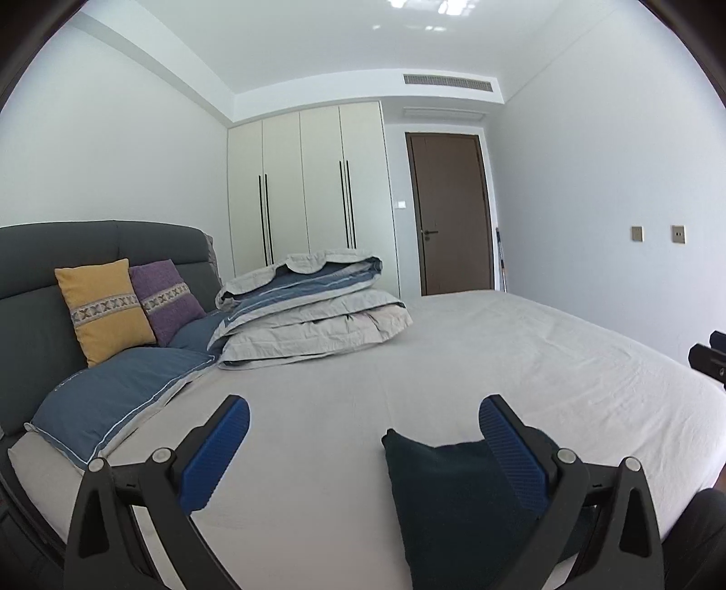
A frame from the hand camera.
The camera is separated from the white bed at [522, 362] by sixty-nine centimetres.
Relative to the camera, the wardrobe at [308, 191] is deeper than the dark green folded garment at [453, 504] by two hundred ten centimetres.
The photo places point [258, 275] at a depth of one hundred eleven centimetres.
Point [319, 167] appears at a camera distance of two hundred thirty-five centimetres.
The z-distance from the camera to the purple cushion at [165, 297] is one hundred five centimetres.
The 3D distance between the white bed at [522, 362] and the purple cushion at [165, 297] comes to one hundred forty-three centimetres.
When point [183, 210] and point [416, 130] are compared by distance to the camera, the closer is point [183, 210].
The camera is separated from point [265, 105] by two hundred eight centimetres.
